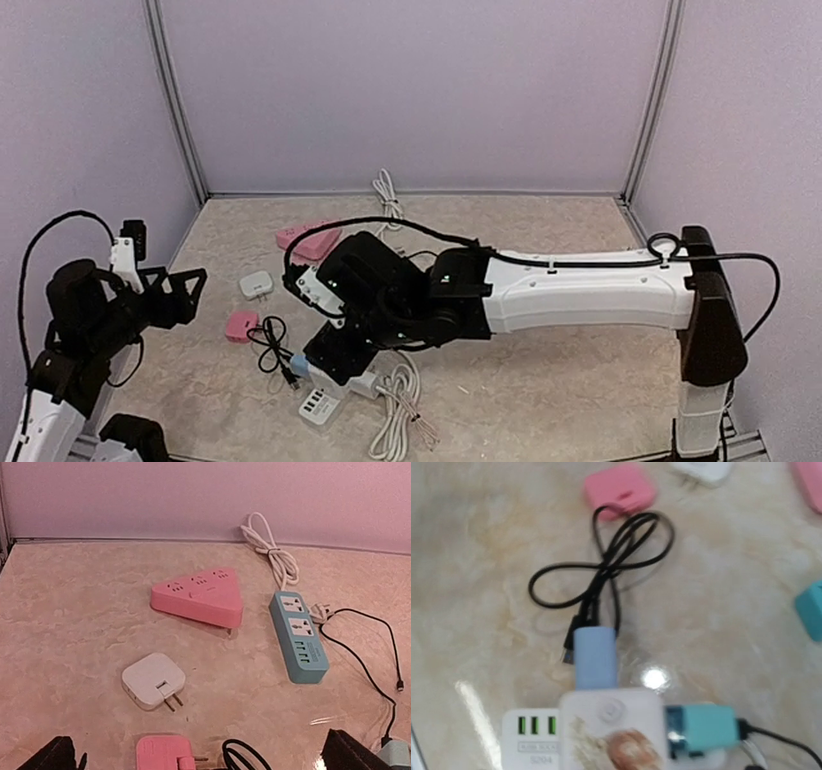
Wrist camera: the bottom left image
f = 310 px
In which lateral direction, left or right, does the teal strip near (298,635) sit relative to the gripper?
[A] right
[B] left
=> A
Is the gripper more to the left than the white square adapter near (152,680) is?
[A] Yes
[B] No
=> B
how do i move the hand so it points straight at the pink square adapter near (166,766), left/right and up/down
[A] 29 millimetres left; 178 millimetres up
[B] 29 millimetres right; 178 millimetres up
[C] 29 millimetres right; 178 millimetres down
[D] 29 millimetres left; 178 millimetres down
=> D
